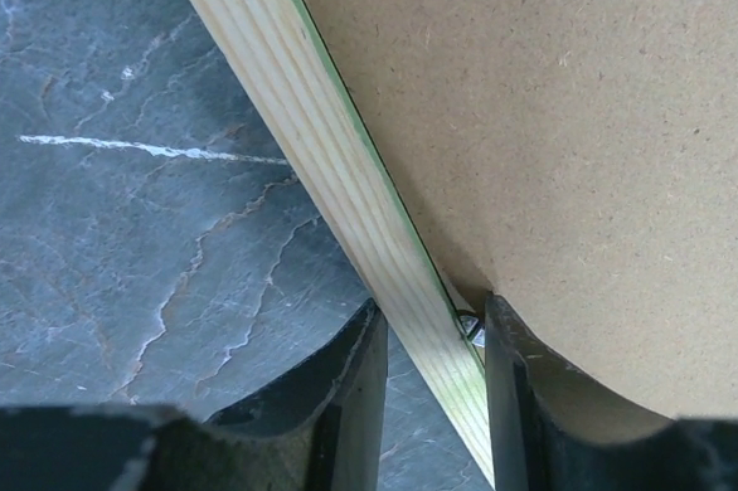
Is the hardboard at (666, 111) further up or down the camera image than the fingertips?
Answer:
up
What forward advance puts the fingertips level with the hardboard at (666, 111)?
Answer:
about 2.9 centimeters
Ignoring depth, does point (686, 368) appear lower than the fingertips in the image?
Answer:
yes
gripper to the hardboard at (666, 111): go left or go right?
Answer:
right
